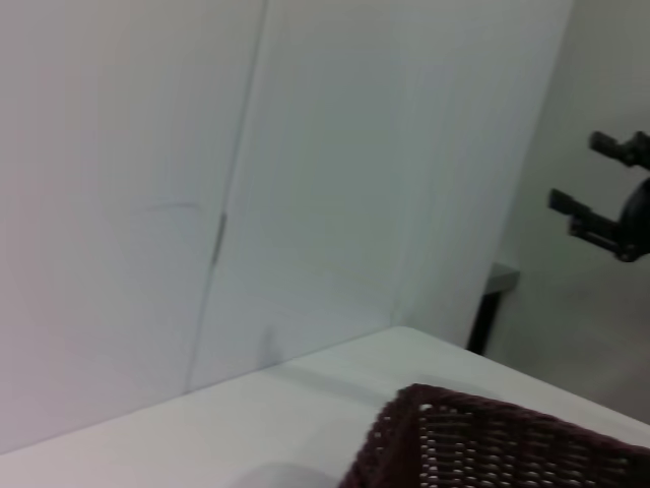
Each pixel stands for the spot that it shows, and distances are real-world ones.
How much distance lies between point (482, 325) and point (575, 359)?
21.7 cm

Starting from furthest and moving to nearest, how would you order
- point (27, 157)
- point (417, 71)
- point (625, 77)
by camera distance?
point (625, 77), point (417, 71), point (27, 157)

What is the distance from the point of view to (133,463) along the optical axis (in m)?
0.44

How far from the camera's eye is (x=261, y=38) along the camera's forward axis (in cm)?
47.5

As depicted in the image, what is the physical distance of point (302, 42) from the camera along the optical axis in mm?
516

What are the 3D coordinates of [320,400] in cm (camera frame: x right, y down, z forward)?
(0.2, 14.9, 60.4)

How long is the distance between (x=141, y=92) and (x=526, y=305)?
1.24m

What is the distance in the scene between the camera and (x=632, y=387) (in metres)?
1.34

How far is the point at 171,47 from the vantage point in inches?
16.12

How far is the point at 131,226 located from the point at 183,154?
2.52 inches

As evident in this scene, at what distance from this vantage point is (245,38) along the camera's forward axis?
1.515 feet

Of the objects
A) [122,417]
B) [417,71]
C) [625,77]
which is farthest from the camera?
[625,77]

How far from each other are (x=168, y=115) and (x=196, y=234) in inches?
3.99

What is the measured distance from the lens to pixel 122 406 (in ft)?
1.59

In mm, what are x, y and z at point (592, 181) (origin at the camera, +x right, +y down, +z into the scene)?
(592, -141, 1349)

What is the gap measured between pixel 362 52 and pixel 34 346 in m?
0.39

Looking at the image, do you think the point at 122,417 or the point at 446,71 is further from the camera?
the point at 446,71

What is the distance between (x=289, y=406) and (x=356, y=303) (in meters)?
0.21

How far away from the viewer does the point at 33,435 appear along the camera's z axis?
0.42 m

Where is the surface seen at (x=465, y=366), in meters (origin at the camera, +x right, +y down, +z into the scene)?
(0.188, 0.153, 0.794)

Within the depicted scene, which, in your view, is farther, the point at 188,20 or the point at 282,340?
the point at 282,340

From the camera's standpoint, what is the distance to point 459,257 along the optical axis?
1023 mm
